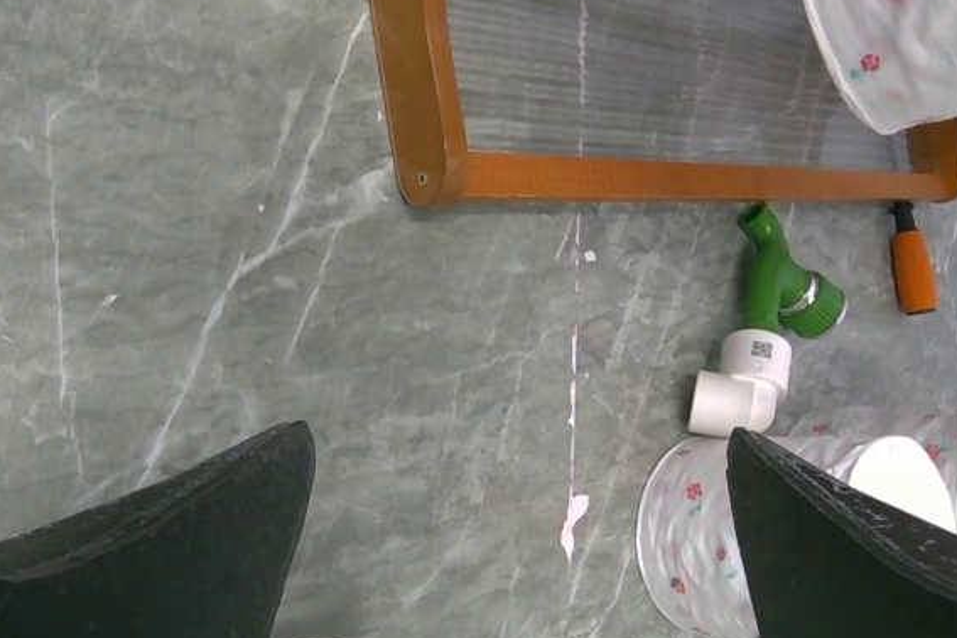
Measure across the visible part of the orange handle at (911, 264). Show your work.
Physical span ≈ 6.5 cm
Edge pixels: (906, 230), (920, 313)
Span in pixels = √((920 - 906)² + (313 - 230)²) = 84 px
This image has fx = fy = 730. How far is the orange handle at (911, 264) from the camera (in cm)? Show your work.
Distance = focal length × physical span / span in pixels = 730 × 6.5 / 84 = 56.5 cm
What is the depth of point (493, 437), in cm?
33.1
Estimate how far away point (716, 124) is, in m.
0.447
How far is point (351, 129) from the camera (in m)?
0.300
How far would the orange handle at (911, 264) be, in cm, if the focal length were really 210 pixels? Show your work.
Distance = focal length × physical span / span in pixels = 210 × 6.5 / 84 = 16.2 cm
